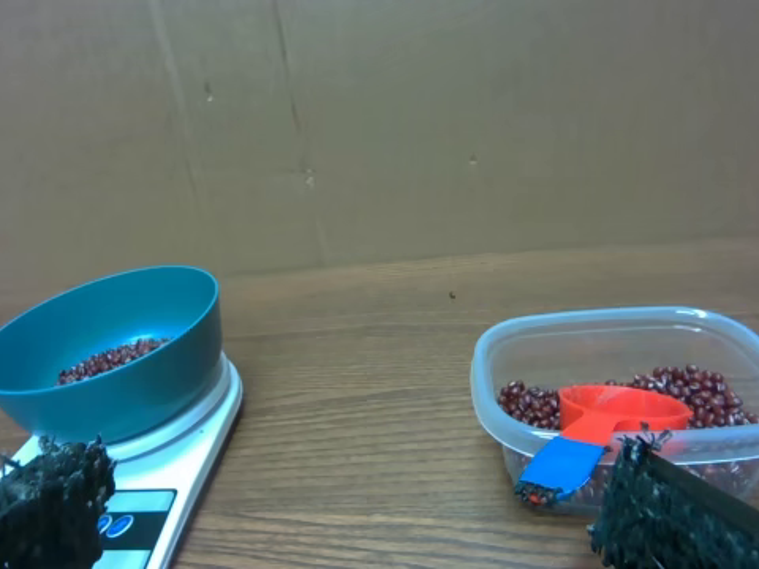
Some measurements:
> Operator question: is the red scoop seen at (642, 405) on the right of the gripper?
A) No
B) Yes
B
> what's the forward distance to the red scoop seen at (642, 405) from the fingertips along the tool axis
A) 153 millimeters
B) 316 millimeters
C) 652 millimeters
A
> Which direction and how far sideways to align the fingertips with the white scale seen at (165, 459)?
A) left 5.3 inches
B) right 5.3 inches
A
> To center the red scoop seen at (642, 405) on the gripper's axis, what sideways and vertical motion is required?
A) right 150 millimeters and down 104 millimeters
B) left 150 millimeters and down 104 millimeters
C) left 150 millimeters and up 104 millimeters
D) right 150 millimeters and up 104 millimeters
A
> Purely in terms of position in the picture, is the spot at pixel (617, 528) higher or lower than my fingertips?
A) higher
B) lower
B
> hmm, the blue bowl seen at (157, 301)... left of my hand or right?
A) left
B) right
A
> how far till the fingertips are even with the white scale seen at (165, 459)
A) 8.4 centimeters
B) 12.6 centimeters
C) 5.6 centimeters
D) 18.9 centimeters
D
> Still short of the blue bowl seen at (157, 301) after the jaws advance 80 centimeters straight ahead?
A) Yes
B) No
B
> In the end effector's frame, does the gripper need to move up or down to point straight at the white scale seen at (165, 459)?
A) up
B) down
B
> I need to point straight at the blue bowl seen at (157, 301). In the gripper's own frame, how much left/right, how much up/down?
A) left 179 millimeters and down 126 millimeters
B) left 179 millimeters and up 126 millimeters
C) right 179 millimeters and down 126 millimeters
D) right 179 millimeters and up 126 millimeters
A
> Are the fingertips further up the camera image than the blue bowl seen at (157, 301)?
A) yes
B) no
B
